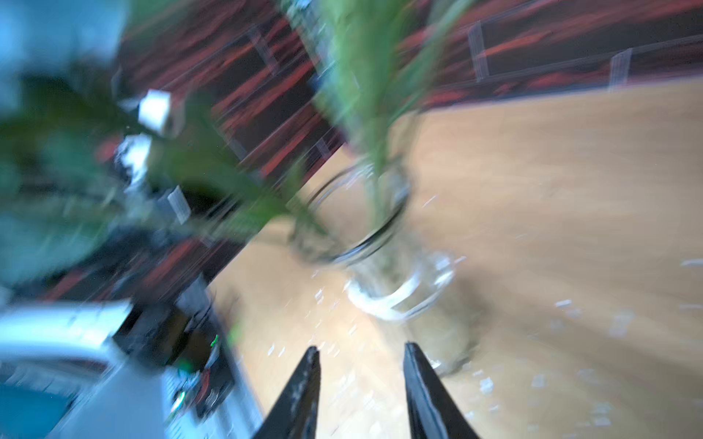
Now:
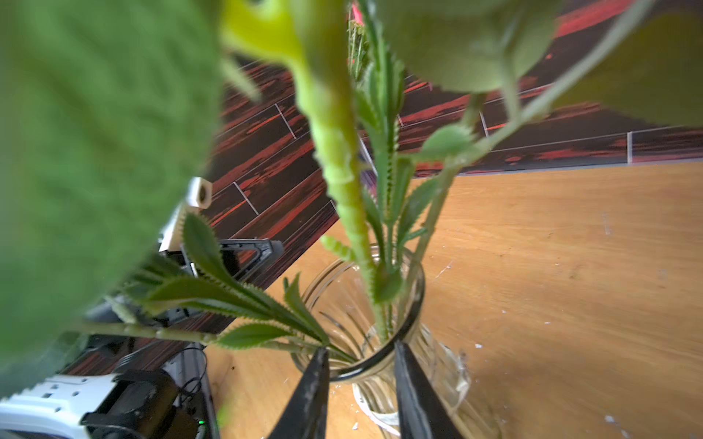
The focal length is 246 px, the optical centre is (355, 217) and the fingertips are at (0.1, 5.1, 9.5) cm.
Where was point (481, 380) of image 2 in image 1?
[460, 284]
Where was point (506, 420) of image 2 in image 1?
[479, 312]
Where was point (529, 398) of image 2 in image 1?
[500, 294]
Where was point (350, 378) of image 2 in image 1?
[347, 259]
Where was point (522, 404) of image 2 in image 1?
[493, 299]
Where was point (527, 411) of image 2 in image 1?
[497, 304]
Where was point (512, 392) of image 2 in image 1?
[486, 291]
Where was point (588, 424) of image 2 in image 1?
[547, 307]
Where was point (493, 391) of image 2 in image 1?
[469, 292]
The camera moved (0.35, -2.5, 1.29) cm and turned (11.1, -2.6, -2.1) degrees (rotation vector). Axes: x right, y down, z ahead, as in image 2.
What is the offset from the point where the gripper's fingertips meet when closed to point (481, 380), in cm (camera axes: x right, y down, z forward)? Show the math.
In image 1: (460, 284)
Lens distortion: small, but non-square pixels can throw off triangulation
Depth by eye ≈ 27.8 cm
Right of the camera ≈ 14.2 cm
Down from the camera ≈ 17.2 cm
From the fingertips = (right, down, depth) - fingertips = (14.2, 17.2, 27.8) - (0.1, 5.1, 9.5) = (14.1, 12.1, 18.3) cm
Is that point where the fingertips would close? no
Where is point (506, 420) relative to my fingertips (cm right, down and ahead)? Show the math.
In image 1: (479, 312)
Lens distortion: small, but non-square pixels can throw off triangulation
Depth by eye ≈ 24.3 cm
Right of the camera ≈ 14.9 cm
Down from the camera ≈ 18.8 cm
From the fingertips = (right, down, depth) - fingertips = (14.9, 18.8, 24.3) - (0.1, 5.1, 9.5) = (14.8, 13.7, 14.8) cm
Is that point where the fingertips would close? no
